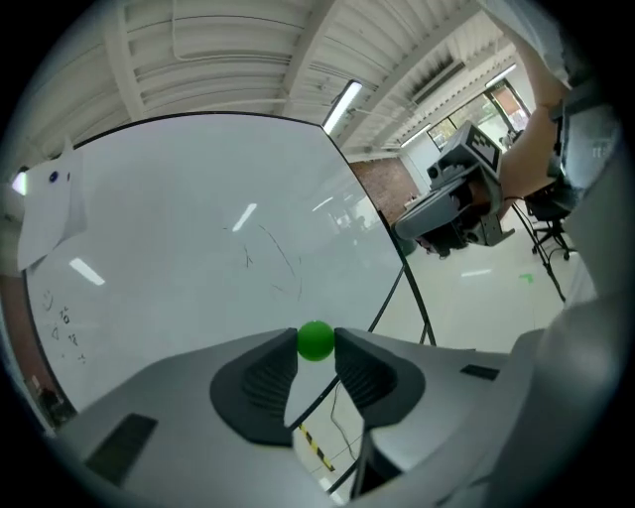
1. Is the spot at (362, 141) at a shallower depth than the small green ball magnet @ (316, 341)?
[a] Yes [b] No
[b]
